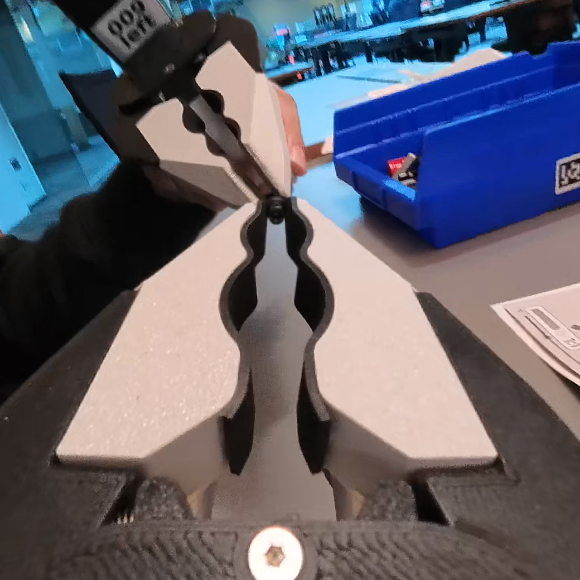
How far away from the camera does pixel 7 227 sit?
163.31 inches

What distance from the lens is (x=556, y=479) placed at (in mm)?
66

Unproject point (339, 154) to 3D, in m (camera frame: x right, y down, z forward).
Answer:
(0.058, -0.163, 0.515)

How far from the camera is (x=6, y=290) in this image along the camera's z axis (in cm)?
34.1

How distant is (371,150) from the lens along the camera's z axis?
1.686 feet

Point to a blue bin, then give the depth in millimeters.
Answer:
(551,144), 349 millimeters

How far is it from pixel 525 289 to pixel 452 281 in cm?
4.8

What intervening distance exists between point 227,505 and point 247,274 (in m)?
0.160

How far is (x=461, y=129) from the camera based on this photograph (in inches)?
12.65

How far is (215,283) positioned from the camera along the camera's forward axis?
9.7 cm

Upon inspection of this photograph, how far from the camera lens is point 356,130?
0.506m

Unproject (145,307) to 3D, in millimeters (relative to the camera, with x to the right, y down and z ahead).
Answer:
(-29, 3, 90)

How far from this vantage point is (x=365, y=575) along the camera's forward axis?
0.171 ft

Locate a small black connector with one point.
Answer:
(275,209)

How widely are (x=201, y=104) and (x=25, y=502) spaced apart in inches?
7.73
